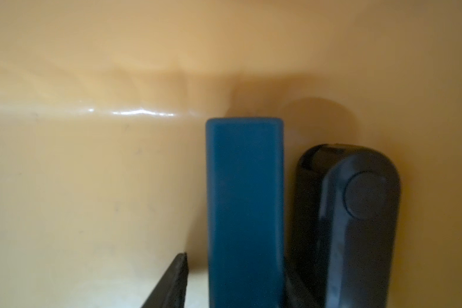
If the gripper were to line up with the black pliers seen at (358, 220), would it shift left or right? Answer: Right
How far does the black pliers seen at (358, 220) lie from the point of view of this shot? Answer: 7.1 centimeters
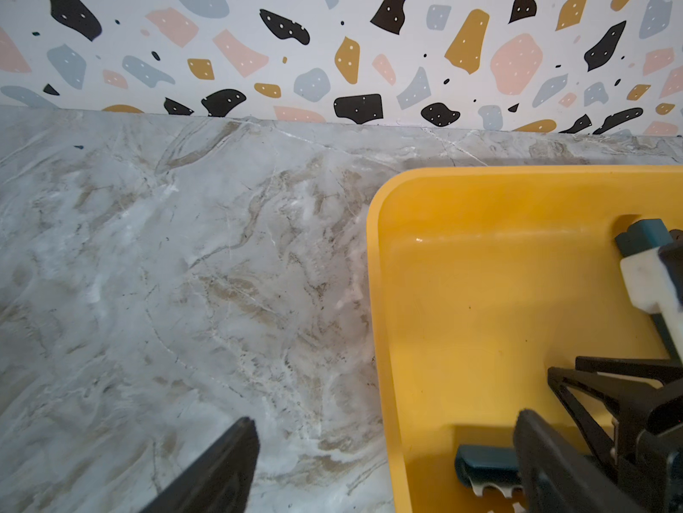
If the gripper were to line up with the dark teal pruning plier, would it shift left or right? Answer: Right
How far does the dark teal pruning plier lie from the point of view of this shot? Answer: 18.0 centimeters
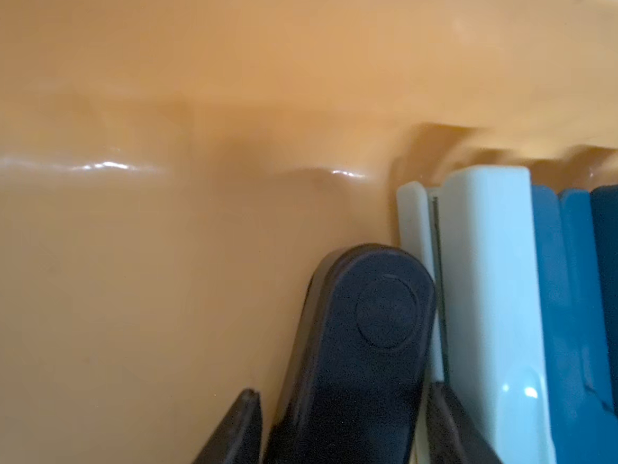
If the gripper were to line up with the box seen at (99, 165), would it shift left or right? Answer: Left
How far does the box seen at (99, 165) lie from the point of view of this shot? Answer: 9.3 centimeters
